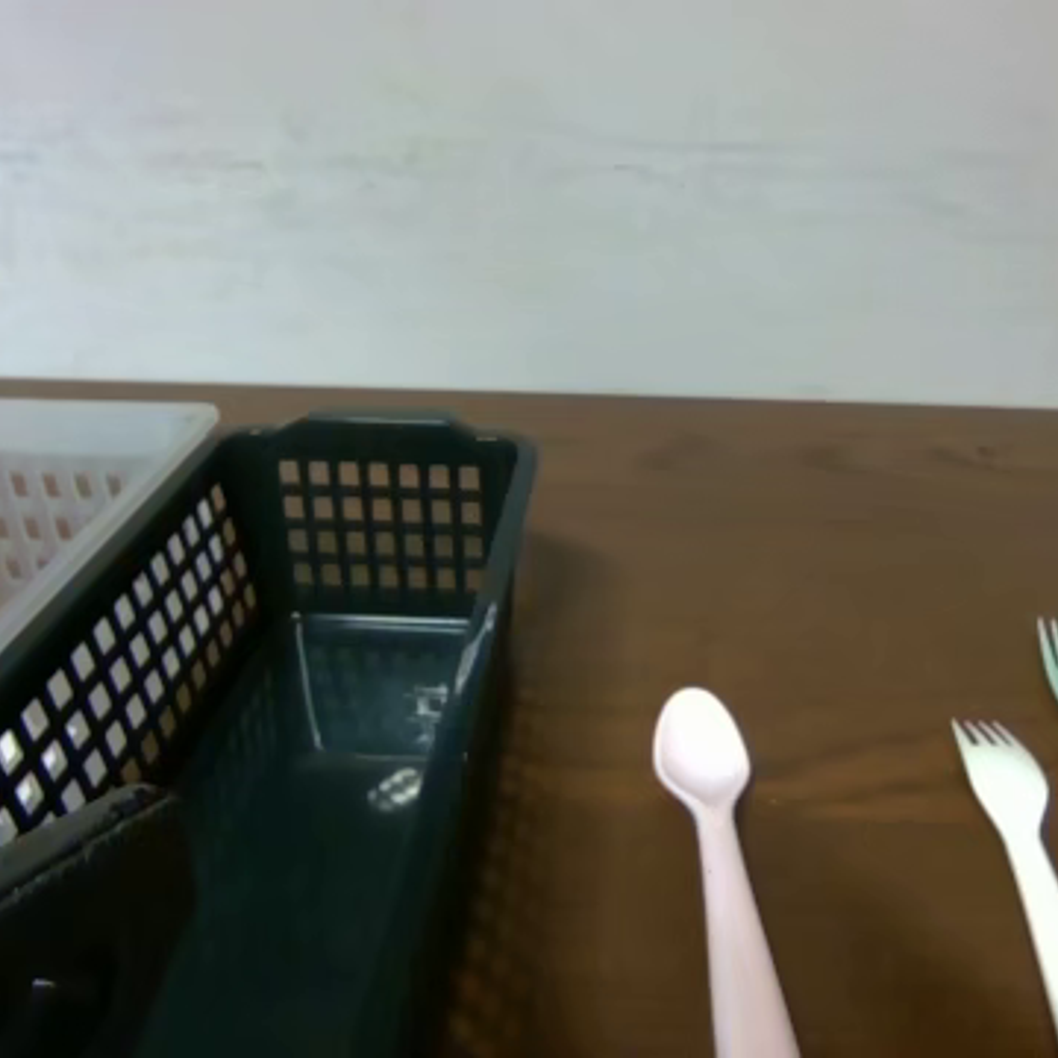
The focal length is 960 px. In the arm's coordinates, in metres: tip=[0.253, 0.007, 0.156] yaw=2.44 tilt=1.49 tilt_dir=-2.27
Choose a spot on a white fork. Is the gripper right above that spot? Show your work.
White fork: at (1000, 765)
Spot straight below the gripper: below the picture
Error right in the picture ≈ 0.124 m
Error up in the picture ≈ 0.188 m
Picture right, in the arm's axes = (cos(yaw), sin(yaw)) = (cos(2.44), sin(2.44)) = (-0.764, 0.645)
Picture up, in the arm's axes = (-sin(yaw), cos(yaw)) = (-0.645, -0.764)
Move = error right × picture right + error up × picture up = 0.124 × (-0.764, 0.645) + 0.188 × (-0.645, -0.764) = (-0.216, -0.064) m
Goal = tip + move = (0.253, 0.007) + (-0.216, -0.064) = (0.037, -0.057) m
Length of the move = √((-0.216)² + (-0.064)²) = 0.225 m
Lined up (within 0.02 m)? 0.225 ≥ 0.02, so no
